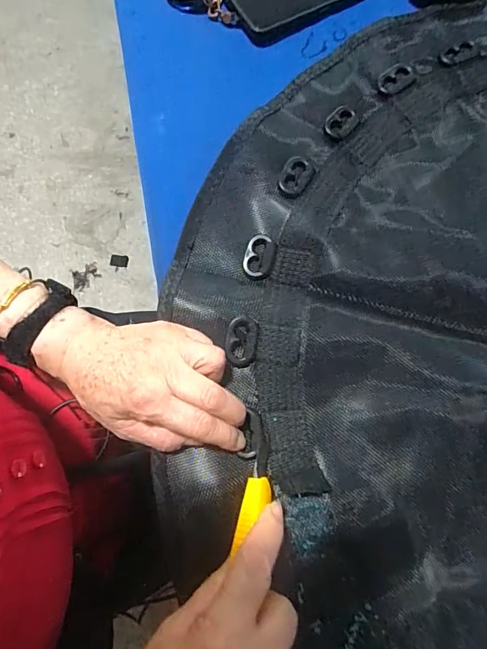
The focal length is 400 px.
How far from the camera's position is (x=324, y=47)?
16.66 inches

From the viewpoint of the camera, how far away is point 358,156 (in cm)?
39.3

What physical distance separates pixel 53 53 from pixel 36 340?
1.414 metres

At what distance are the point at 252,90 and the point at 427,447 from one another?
372 millimetres

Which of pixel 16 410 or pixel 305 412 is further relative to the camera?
pixel 305 412

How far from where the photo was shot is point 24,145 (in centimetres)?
117.8

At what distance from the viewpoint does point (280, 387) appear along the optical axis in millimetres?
338

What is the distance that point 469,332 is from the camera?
0.366 metres

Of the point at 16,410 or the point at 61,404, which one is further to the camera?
the point at 61,404

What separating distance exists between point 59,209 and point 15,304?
3.191 feet

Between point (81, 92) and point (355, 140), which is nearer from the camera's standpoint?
point (355, 140)

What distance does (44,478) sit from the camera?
0.285 m

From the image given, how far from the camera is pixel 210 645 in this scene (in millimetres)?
212

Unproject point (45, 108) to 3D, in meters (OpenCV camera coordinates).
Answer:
(-0.629, -0.689, 1.210)

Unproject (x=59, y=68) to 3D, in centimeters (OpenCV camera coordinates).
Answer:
(-61.1, -84.9, 126.1)

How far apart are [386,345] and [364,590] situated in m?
0.190

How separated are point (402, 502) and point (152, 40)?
0.501m

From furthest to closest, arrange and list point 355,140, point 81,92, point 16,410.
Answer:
point 81,92 → point 355,140 → point 16,410

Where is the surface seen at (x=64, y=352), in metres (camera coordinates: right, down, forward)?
(-0.140, 0.022, 0.303)

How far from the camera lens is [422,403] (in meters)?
0.347

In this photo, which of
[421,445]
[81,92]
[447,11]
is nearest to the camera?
[421,445]

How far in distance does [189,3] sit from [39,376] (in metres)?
0.413

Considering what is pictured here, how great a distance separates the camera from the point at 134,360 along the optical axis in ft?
0.963
